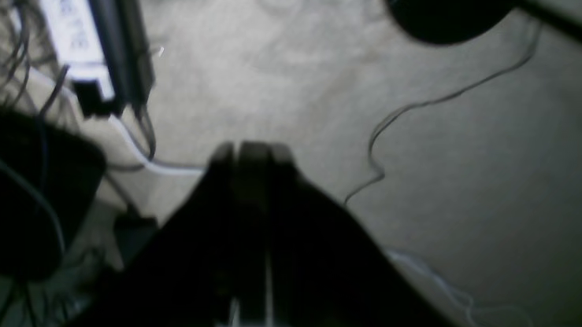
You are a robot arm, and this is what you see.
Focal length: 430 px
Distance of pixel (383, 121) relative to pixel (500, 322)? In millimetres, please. 788 mm
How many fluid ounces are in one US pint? 16 fluid ounces
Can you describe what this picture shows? A blurry close-up shows a grayish-beige surface with dark and white wires across it, a black object with a white label at the upper left, and large dark shapes at the bottom and edges.
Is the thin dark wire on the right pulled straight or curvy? Curvy
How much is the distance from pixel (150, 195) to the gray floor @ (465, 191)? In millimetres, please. 626 mm
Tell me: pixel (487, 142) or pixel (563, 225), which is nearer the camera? pixel (487, 142)
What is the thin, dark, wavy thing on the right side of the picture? A cable or wire
